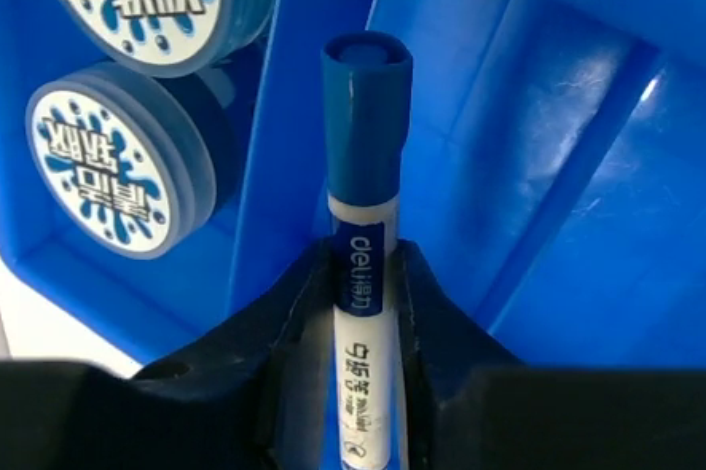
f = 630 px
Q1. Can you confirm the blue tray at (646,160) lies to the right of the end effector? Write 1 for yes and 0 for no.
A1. 1

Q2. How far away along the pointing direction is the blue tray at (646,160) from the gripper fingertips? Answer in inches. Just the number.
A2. 1.8

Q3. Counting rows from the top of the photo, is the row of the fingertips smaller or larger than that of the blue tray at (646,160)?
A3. larger

